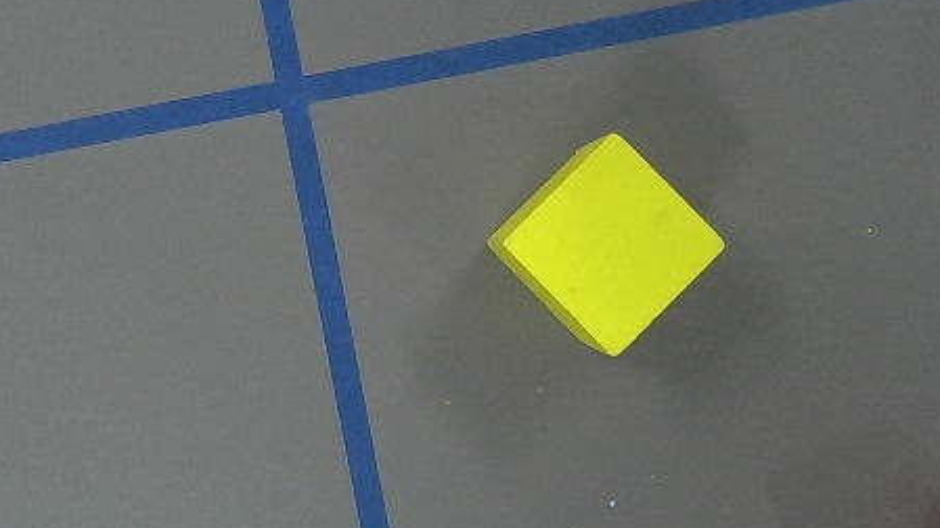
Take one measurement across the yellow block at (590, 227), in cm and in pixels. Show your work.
Actual size ≈ 5.2 cm
Opposite edges: (547, 184), (668, 305)
Size in pixels = √((668 − 547)² + (305 − 184)²) = 171 px
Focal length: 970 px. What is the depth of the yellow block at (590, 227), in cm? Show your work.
Depth = focal length × actual size ÷ size in pixels = 970 × 5.2 ÷ 171 = 29.5 cm
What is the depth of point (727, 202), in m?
0.34
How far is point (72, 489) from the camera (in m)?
0.34
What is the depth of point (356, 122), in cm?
34.3
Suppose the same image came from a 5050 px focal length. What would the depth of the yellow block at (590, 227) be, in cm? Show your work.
Depth = focal length × actual size ÷ size in pixels = 5050 × 5.2 ÷ 171 = 153.6 cm
